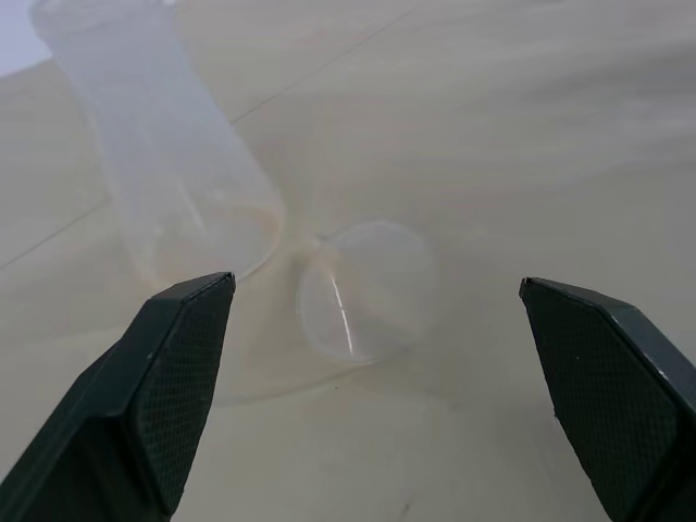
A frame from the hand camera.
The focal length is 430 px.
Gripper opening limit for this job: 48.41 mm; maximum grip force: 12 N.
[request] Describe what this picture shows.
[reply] Two dark gripper fingers with textured inner faces reach over a pale surface where a small, clear, rounded object lies near a larger translucent, tapered container.
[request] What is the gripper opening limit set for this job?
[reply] 48.41 mm
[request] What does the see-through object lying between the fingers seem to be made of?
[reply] Clear plastic, by the look of it
[request] Give me the depth of the point at 367,289. Answer in a sentence.
[reply] In this image, the depth of the point at 367,289 is roughly 18.3cm.
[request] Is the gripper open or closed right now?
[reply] The gripper is open.
[request] Nearer to camera: the point at 319,64, or the point at 656,423? Answer in a sentence.
[reply] In this photo, of the point at 319,64 and the point at 656,423, the one closer to the camera is the point at 656,423.
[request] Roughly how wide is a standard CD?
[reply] About 12 cm across
[request] Depth of the point at 264,250 from the viewer? Answer in a sentence.
[reply] The range from the camera to the point at 264,250 is 21.3cm.
[request] Which is nearer in depth, the point at 274,262 or the point at 558,372? Answer in a sentence.
[reply] Between the point at 274,262 and the point at 558,372, the one that comes first in depth is the point at 558,372.
